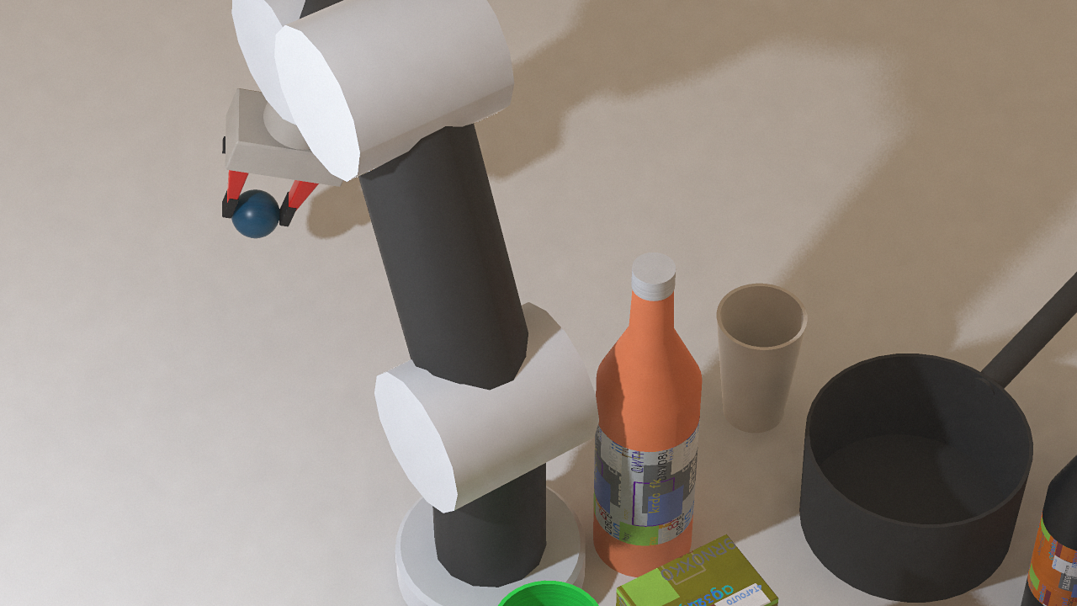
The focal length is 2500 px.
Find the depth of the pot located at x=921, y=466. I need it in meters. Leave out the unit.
1.97
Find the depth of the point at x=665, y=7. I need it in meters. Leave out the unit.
2.36
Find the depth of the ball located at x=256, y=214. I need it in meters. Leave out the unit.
2.02
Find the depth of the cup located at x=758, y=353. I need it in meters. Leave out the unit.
1.92
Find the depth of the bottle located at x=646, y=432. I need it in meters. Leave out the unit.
1.78
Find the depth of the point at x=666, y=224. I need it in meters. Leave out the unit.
2.16
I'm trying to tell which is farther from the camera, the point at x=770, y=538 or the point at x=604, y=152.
point at x=604, y=152
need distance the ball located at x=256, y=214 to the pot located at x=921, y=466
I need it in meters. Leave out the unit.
0.57
